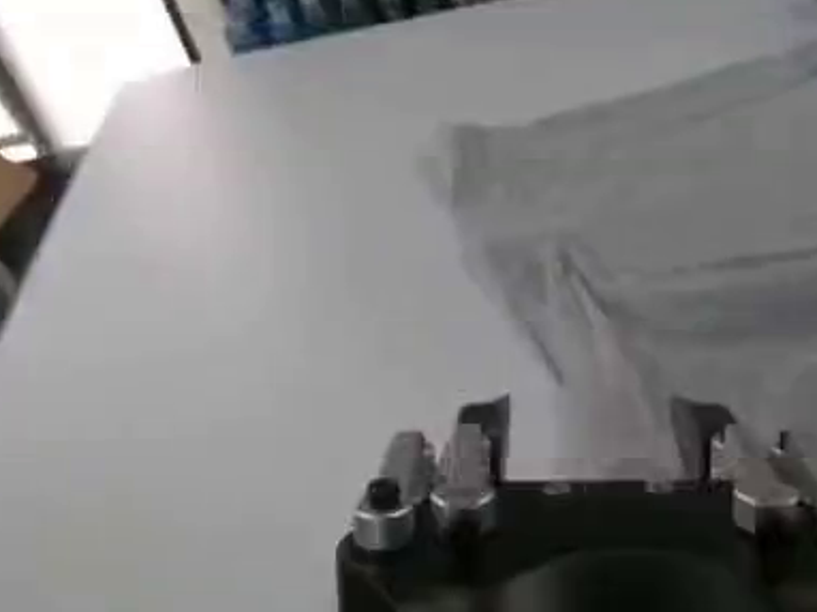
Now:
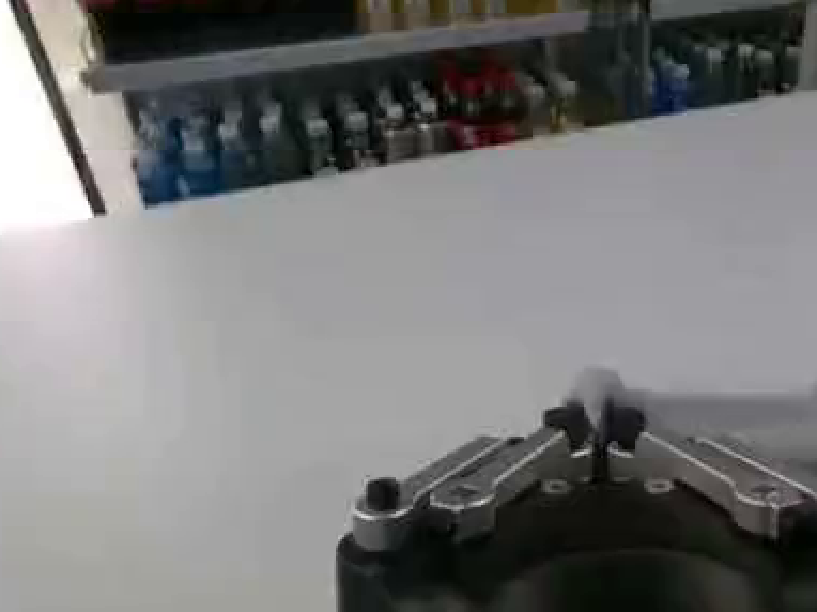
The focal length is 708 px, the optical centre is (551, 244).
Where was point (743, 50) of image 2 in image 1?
out of view
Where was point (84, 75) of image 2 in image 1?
out of view
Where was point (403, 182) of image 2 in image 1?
[472, 26]
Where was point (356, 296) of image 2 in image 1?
[431, 115]
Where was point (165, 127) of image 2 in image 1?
out of view
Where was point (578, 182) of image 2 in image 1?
[624, 20]
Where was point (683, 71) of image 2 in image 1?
out of view
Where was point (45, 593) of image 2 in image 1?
[228, 303]
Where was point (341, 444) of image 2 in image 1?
[424, 215]
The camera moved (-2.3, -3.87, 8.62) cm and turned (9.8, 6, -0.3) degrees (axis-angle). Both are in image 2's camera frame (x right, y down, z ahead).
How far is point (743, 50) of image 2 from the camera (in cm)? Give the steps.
Match in image 1: out of view, so can't triangulate
Depth by eye ≈ 157.9 cm
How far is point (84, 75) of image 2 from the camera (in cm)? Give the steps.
Match in image 1: out of view, so can't triangulate
Depth by eye ≈ 113.5 cm
